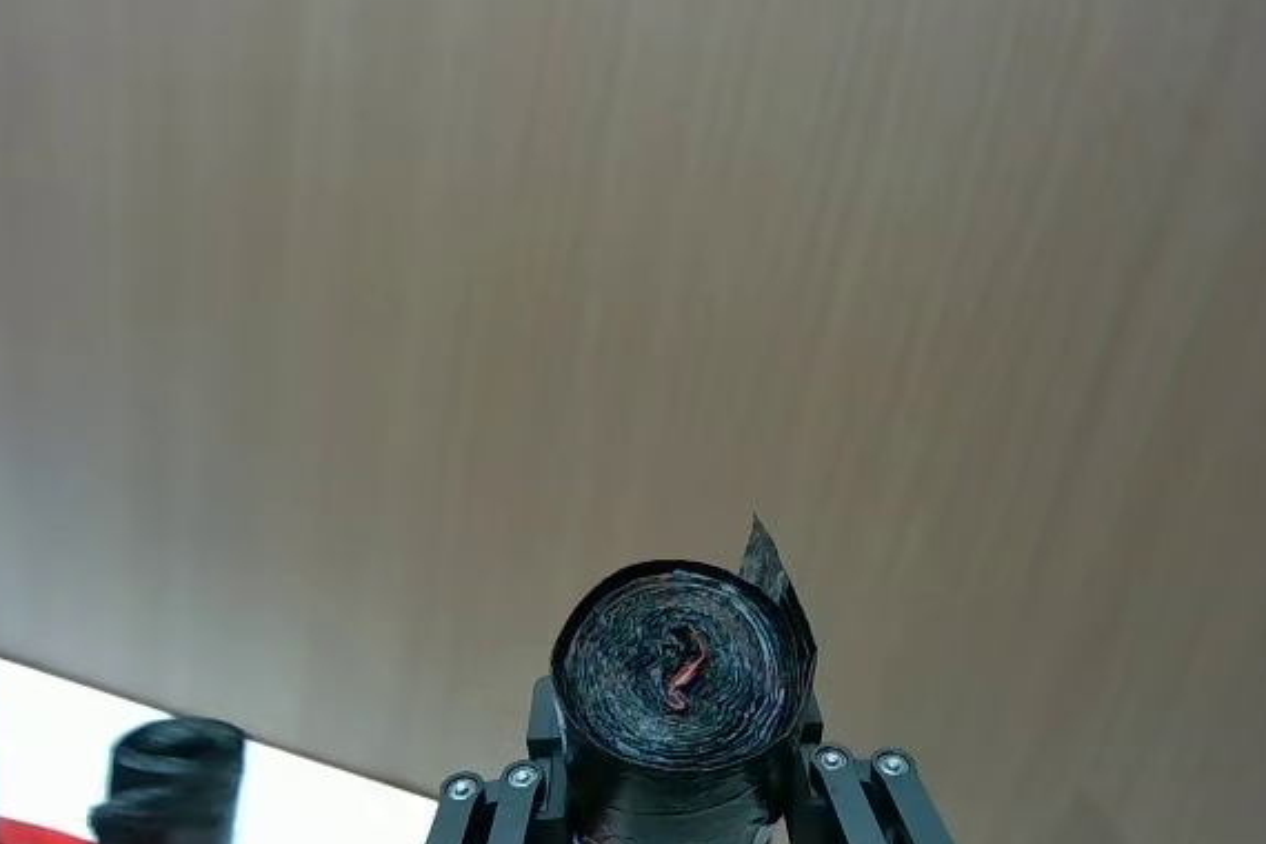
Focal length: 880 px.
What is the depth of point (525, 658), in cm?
48.8
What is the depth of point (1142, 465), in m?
0.39
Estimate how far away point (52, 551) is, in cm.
53.5
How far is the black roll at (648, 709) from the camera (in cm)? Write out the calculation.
Physical size ≈ 3.5 cm
Opposite edges: (563, 718), (806, 693)
Apparent size = √((806 − 563)² + (718 − 693)²) = 244 px
Distance from the camera = focal length × physical size / apparent size = 880 × 3.5 / 244 = 12.6 cm
